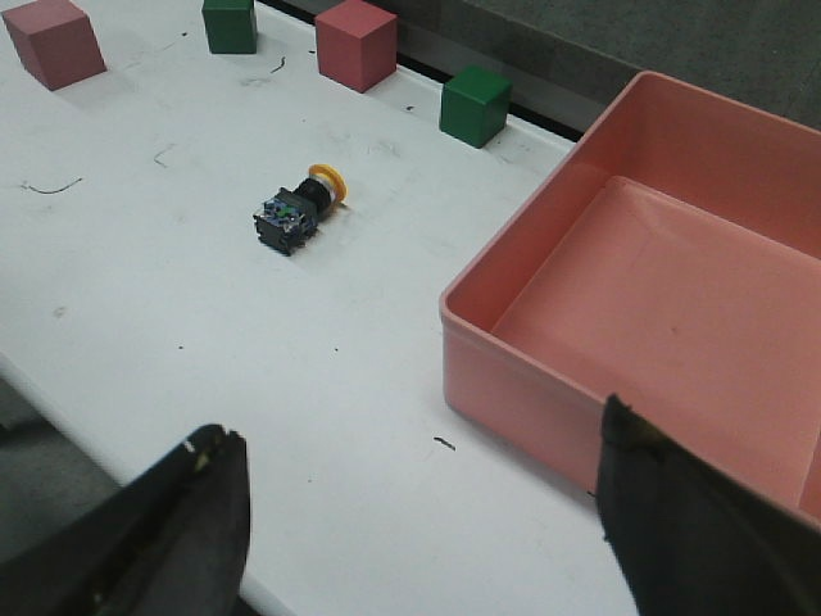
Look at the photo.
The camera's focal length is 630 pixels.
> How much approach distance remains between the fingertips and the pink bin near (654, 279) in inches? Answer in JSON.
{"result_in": 15}
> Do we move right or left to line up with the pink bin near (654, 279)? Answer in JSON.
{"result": "right"}
